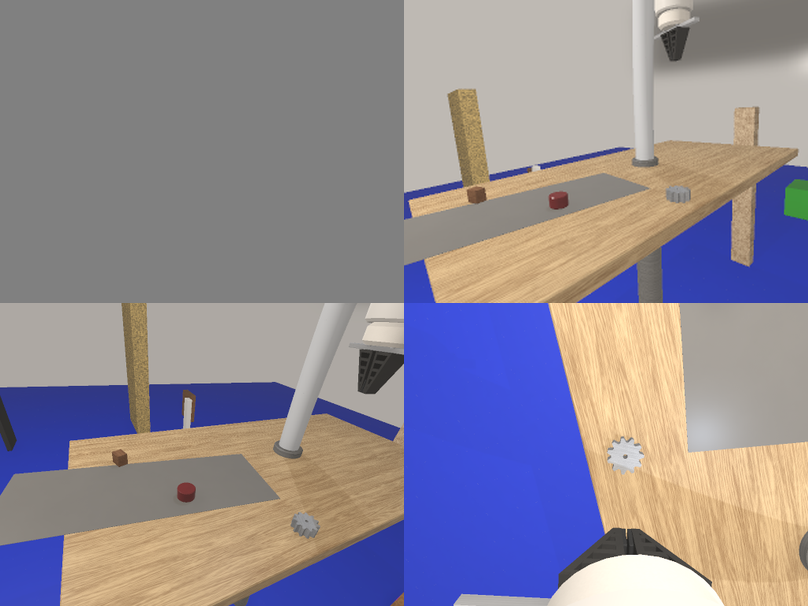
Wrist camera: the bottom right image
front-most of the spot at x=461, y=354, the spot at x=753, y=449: the spot at x=753, y=449
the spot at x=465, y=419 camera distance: 1.338 m
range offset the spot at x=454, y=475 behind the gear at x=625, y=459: 0.988 m
